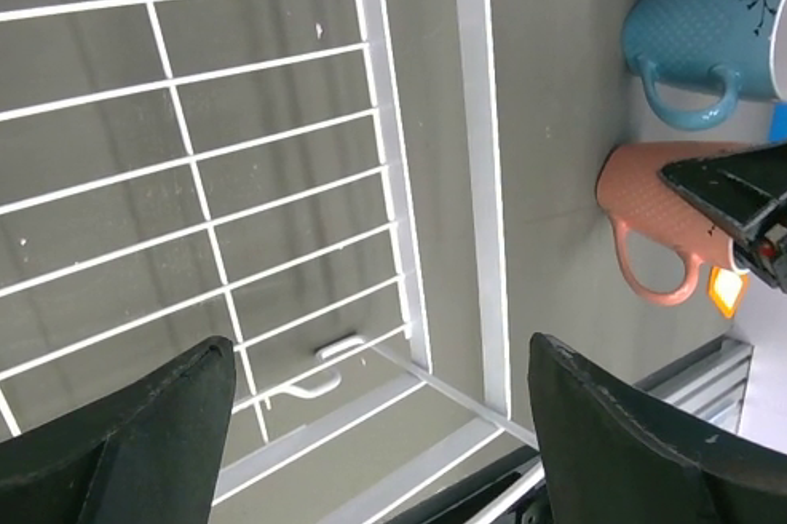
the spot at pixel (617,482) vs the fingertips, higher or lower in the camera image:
Lower
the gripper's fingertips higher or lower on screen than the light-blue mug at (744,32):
Lower
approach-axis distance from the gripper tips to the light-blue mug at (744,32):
25 cm
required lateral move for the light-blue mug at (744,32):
Right
